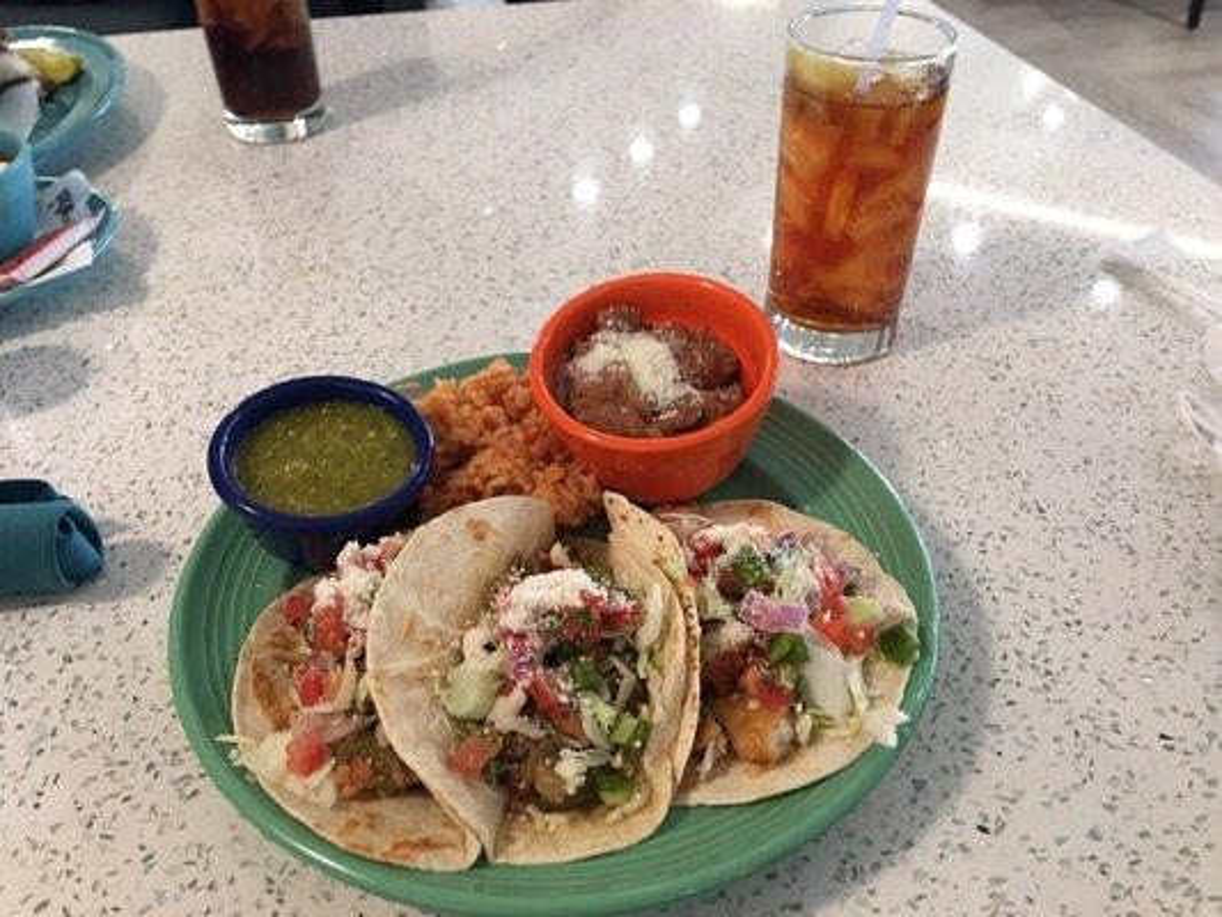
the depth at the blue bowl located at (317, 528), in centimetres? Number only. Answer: 58.1
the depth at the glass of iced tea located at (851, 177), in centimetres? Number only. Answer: 65.6
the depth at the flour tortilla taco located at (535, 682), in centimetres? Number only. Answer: 54.1
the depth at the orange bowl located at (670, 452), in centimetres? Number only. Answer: 60.1
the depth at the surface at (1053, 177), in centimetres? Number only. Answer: 85.4
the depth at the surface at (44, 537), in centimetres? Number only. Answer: 59.5
